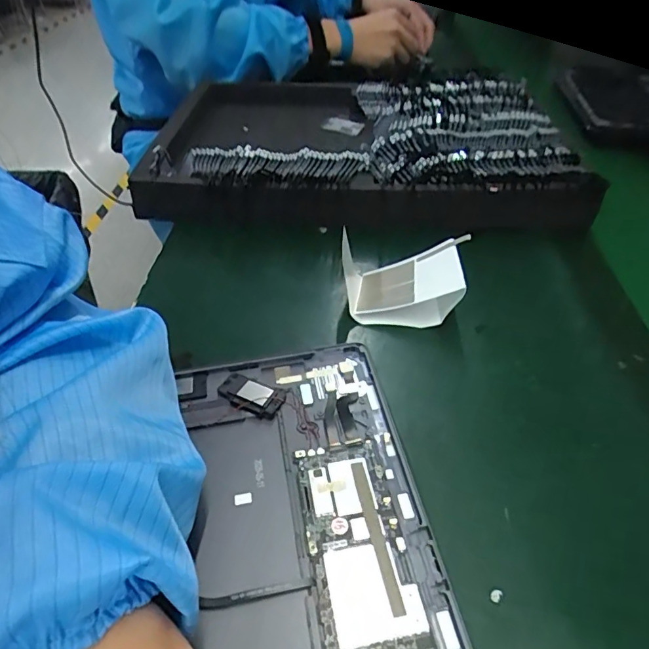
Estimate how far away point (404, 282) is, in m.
0.350
